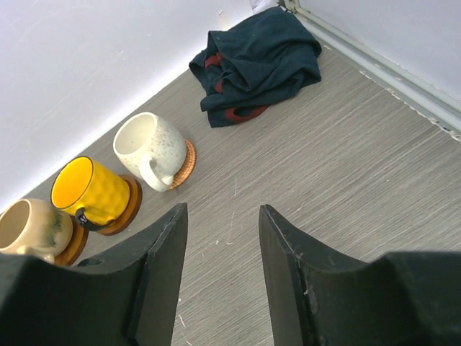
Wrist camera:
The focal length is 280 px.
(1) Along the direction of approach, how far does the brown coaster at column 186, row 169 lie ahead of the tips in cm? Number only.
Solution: 21.3
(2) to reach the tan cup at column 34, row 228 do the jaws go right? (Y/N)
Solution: N
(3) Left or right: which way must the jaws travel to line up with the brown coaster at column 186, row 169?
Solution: left
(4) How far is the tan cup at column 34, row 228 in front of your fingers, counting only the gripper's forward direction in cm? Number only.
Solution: 12.8
